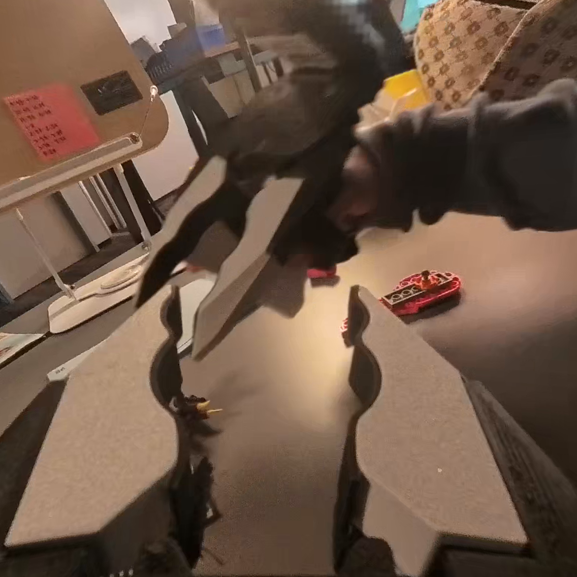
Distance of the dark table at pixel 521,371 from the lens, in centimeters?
Looks like 22.0cm.
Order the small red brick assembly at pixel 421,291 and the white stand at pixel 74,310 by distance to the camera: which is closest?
the small red brick assembly
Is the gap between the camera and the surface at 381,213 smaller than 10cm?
No.
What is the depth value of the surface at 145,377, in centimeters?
Estimated at 8.9cm.
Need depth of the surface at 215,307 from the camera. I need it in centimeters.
Estimated at 20.0cm.
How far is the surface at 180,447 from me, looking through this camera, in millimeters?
It's 72mm away.
